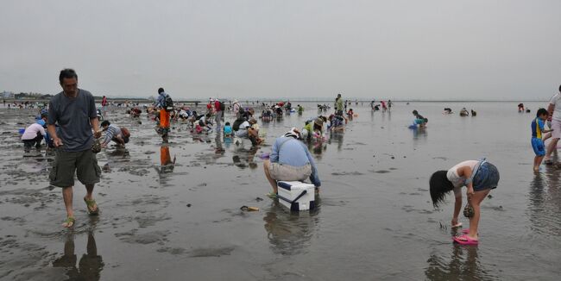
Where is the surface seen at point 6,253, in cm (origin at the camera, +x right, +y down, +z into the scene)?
(-326, 135, 479)

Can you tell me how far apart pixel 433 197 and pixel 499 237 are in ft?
3.31

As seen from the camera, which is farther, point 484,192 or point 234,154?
point 234,154

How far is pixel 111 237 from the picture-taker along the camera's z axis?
539 cm

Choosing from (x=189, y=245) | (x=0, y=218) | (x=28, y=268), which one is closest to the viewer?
(x=28, y=268)

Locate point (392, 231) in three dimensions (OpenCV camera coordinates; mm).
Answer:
(1621, 1321, 5832)

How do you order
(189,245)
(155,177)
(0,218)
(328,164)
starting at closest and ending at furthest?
(189,245) → (0,218) → (155,177) → (328,164)

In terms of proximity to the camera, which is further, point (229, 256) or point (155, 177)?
point (155, 177)

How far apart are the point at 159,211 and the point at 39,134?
10.1m

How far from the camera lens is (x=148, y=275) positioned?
430 centimetres

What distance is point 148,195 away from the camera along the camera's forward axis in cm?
771

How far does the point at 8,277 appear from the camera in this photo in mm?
4176

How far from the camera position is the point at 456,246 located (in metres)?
5.27

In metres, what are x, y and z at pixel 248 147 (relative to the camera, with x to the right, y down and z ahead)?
(-1.22, 0.28, 15.18)

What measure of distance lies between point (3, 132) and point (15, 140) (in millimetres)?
5132

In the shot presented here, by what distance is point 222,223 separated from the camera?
20.0ft

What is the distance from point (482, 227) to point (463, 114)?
40.8m

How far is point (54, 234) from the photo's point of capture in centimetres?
543

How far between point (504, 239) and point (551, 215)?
1683 millimetres

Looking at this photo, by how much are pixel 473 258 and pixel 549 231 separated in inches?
70.7

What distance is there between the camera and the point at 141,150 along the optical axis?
14.0 meters

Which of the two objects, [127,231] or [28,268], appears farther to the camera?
[127,231]

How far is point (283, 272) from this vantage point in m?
4.41
